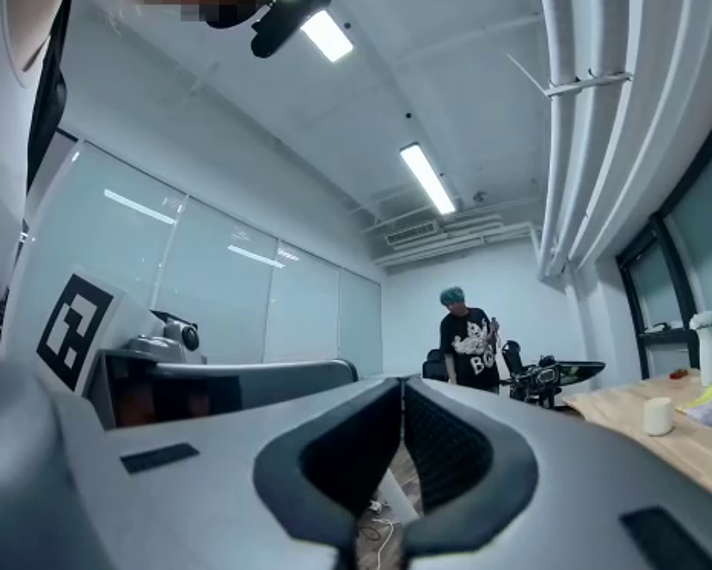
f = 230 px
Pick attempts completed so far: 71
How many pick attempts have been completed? 71 pick attempts
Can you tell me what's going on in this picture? A wide-angle view past a grey gripper shows a white room with frosted glass panels, a wooden table and someone in a black T-shirt standing near the back.
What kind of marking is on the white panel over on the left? It has a blocky black-and-white square marker, like a printed code tag.
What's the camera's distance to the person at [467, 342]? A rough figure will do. 164 centimeters
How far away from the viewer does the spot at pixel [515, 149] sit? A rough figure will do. 201 centimeters
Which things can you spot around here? I can see gripper jaws, a person, a wooden table, a small white cylinder, ceiling lights, white pipes, glass panels and a dark-framed window.
